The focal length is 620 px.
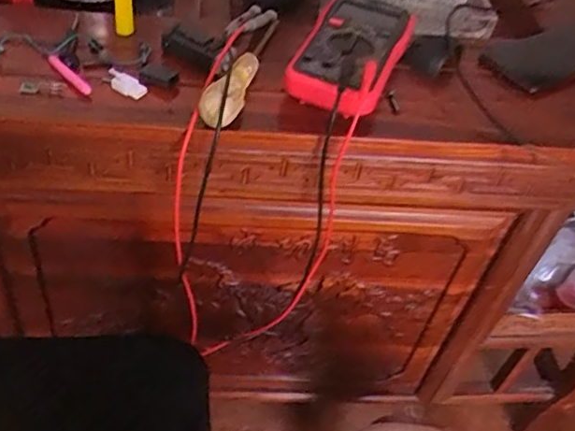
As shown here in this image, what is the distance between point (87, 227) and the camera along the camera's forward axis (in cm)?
68.0

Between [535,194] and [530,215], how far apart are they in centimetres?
9.1

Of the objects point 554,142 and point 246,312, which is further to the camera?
point 246,312

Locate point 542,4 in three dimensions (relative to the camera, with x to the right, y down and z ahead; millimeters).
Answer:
(314, -260, 789)

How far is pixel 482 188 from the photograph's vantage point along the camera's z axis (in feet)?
2.036

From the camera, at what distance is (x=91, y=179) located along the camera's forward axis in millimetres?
566

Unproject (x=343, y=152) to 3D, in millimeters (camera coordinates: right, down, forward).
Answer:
(50, -56, 557)

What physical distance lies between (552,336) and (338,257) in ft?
1.201

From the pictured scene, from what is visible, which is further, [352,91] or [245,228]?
[245,228]

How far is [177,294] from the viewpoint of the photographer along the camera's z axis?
0.782m

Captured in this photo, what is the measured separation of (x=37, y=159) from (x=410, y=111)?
34.5 centimetres

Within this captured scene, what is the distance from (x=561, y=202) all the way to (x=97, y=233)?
49.1cm

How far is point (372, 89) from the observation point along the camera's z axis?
0.544 meters

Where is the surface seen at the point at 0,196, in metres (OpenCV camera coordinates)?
(-0.305, -0.020, 0.643)

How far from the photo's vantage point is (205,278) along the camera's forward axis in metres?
0.774

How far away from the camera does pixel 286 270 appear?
77.3 centimetres

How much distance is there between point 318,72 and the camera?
0.552 meters

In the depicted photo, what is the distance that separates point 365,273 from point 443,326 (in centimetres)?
17.5

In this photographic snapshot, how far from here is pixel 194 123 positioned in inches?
20.44

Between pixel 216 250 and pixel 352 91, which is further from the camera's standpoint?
pixel 216 250

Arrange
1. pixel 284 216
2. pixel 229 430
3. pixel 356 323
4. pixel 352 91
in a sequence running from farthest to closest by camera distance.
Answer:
pixel 229 430, pixel 356 323, pixel 284 216, pixel 352 91

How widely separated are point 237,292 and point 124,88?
13.34 inches

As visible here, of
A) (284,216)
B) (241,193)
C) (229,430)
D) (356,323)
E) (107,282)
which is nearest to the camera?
(241,193)
